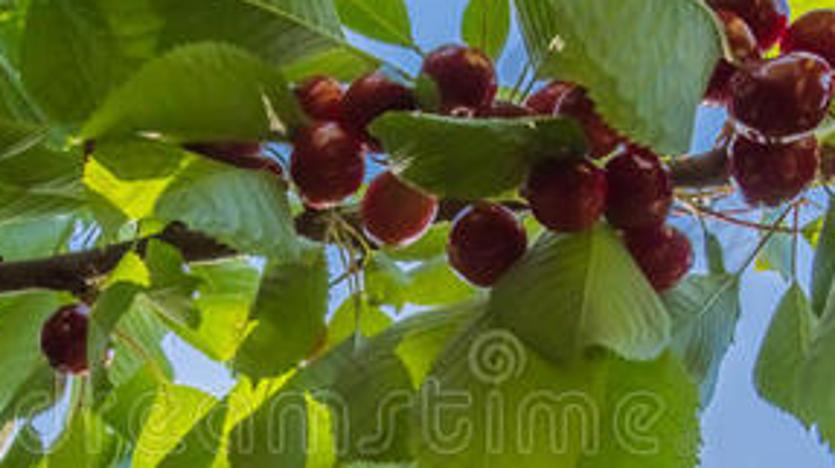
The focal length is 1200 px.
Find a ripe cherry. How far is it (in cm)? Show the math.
Location: (781, 94)
Opposite edges: (731, 111), (833, 79)
Span in the image = √((833 - 731)² + (111 - 79)²) = 107 px
True span ≈ 2.4 cm
Distance from the camera = focal length × true span / span in the image = 1200 × 2.4 / 107 = 26.9 cm
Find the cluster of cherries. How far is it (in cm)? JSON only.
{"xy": [810, 91], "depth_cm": 26.6}
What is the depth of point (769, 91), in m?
0.267
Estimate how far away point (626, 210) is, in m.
0.275
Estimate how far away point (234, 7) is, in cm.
25.9
